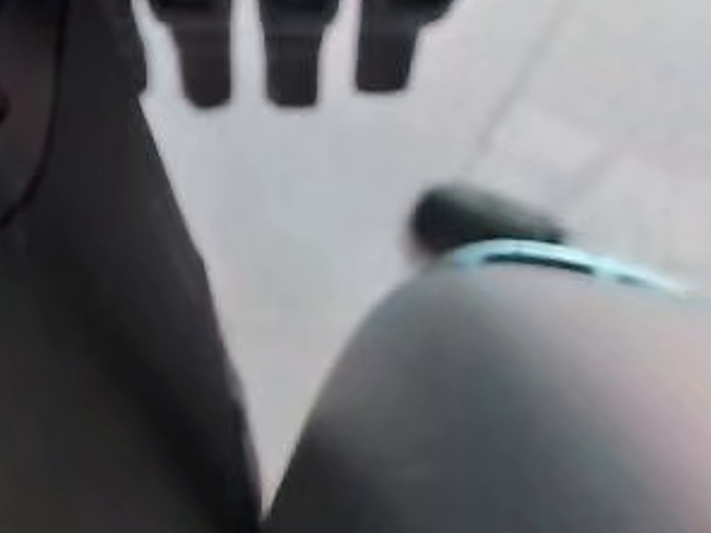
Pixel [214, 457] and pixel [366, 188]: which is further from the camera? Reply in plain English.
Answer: Pixel [366, 188] is farther.
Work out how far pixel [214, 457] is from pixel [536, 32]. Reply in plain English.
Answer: Straight line: 562 millimeters.
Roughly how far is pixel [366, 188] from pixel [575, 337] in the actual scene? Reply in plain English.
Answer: Somewhere around 494 millimeters.
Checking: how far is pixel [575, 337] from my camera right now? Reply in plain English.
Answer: Looks like 90 millimeters.
